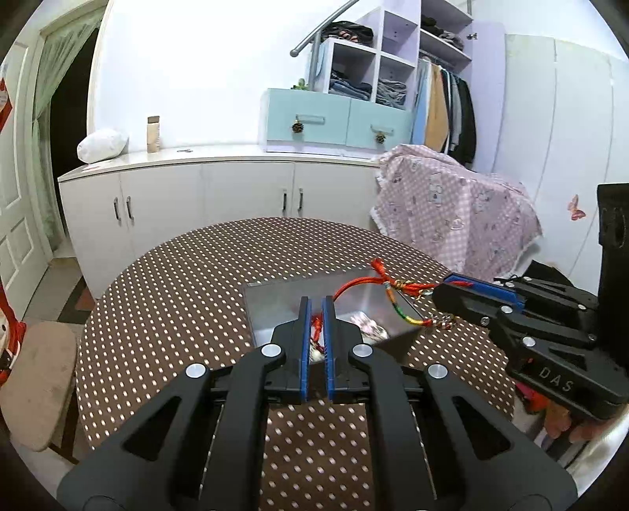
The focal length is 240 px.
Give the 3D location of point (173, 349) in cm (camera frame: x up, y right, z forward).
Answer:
(-10.7, -14.3, 19.7)

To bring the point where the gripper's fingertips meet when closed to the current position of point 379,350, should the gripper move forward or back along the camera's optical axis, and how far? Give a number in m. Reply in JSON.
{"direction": "back", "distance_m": 0.055}

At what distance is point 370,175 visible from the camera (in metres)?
1.067

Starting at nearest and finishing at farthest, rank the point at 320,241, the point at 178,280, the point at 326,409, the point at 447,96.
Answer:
the point at 326,409, the point at 178,280, the point at 320,241, the point at 447,96

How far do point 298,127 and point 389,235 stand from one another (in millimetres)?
650

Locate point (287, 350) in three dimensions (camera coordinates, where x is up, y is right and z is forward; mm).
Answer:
(-38, -10, 80)

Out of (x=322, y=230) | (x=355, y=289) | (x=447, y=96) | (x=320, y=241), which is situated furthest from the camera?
(x=447, y=96)

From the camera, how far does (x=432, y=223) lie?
869 mm

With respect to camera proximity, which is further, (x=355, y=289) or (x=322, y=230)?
(x=322, y=230)

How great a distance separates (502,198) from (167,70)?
5.777ft

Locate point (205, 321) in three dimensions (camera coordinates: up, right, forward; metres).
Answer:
(-0.087, -0.122, 0.240)

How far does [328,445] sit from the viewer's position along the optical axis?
0.139 meters

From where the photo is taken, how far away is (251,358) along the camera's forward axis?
72mm

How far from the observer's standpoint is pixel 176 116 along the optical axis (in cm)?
104.3

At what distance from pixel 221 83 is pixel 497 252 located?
5.309 feet

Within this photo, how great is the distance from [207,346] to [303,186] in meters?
0.860

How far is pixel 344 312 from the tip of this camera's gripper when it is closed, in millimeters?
152

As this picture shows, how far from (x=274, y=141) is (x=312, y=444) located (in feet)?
3.369

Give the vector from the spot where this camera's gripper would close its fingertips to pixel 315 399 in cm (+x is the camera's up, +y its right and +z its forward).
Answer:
(-9.9, 0.0, 4.7)

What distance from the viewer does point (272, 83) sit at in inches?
44.22

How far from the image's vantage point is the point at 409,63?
939 millimetres

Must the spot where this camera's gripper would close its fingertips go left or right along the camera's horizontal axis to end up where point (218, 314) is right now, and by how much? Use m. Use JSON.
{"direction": "left", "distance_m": 0.111}

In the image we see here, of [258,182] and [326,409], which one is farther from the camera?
[258,182]

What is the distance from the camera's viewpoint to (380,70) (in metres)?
1.069

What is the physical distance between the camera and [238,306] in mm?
270

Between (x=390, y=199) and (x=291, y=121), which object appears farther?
(x=390, y=199)

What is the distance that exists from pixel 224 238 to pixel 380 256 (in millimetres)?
277
